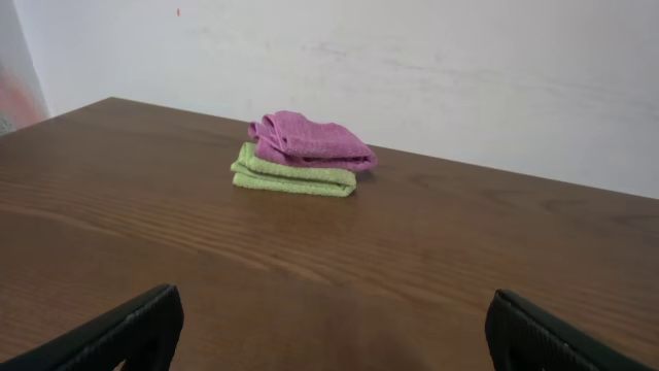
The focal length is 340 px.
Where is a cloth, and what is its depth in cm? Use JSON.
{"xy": [262, 174], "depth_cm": 43.6}
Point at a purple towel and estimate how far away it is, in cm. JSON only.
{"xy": [303, 143], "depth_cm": 42.1}
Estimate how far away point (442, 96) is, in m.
0.592
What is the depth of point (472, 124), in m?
0.603
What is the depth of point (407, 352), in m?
0.270
